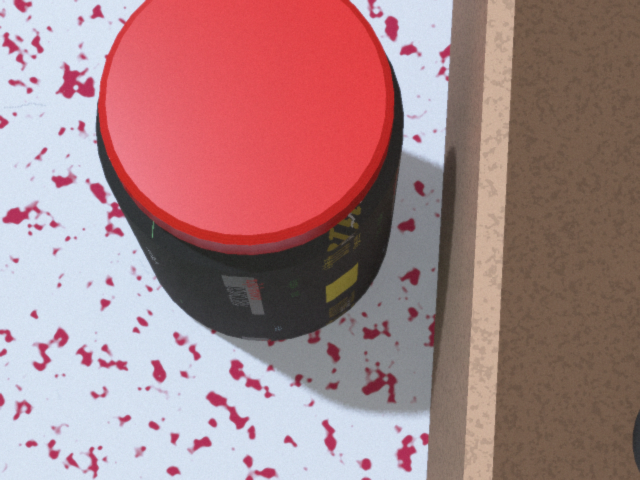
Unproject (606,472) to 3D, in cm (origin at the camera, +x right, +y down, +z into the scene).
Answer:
(8.5, 6.9, 52.9)

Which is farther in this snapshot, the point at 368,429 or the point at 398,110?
the point at 368,429

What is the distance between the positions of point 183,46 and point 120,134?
0.085ft

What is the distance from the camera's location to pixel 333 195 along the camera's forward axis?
0.414 metres

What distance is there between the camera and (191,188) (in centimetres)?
41.5

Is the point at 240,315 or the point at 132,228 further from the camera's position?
the point at 240,315

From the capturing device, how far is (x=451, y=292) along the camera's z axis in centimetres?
45.7

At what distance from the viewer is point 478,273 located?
37.2 centimetres

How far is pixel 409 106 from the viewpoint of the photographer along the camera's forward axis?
55.6cm

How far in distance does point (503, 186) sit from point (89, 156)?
210 mm

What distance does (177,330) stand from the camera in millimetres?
542

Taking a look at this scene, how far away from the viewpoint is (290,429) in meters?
0.535

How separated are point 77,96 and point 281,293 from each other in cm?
13.1

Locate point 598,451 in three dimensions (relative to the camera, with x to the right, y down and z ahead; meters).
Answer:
(0.083, 0.063, 0.530)

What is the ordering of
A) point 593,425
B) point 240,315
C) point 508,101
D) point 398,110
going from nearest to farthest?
point 508,101, point 398,110, point 240,315, point 593,425

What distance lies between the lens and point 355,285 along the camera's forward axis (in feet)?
1.659

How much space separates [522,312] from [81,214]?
139 mm
